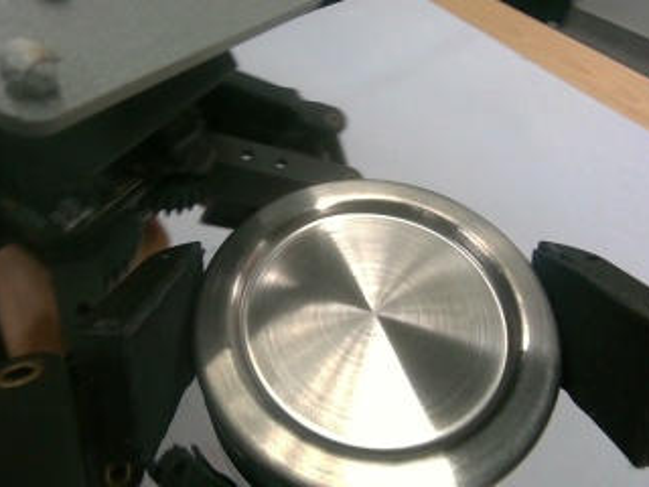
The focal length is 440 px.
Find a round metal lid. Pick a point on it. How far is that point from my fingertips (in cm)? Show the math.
Where the fingertips would meet: at (362, 268), depth ≈ 11.2 cm
Round metal lid: at (378, 341), depth ≈ 7.6 cm
Forward = object depth - fingertip depth = 7.6 - 11.2 = -3.6 cm
Right of the fingertips ≈ 0.0 cm
Down from the fingertips ≈ 1.1 cm
Straight-line distance = √(forward² + right² + down²) = √((-3.6)² + 0.0² + 1.1²) = 3.8 cm
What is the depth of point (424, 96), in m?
0.384
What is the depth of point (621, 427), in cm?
6.9
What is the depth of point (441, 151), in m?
0.343
